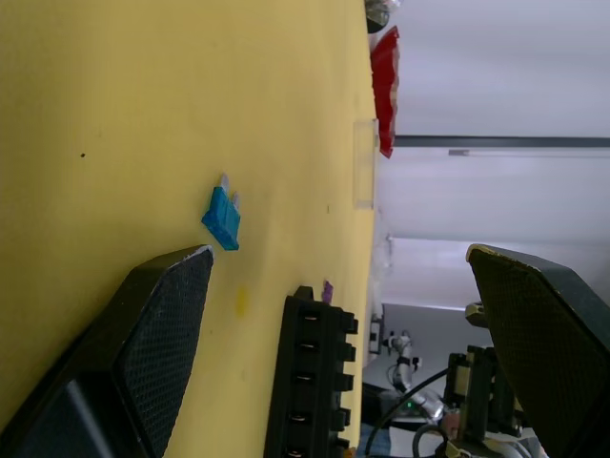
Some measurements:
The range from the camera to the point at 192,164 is 11 centimetres.
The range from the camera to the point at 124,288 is 7 centimetres.
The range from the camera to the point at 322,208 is 28 centimetres.
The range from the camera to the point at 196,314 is 9 centimetres.
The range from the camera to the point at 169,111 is 10 centimetres.
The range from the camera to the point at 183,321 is 8 centimetres.
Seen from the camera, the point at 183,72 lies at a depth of 10 centimetres.
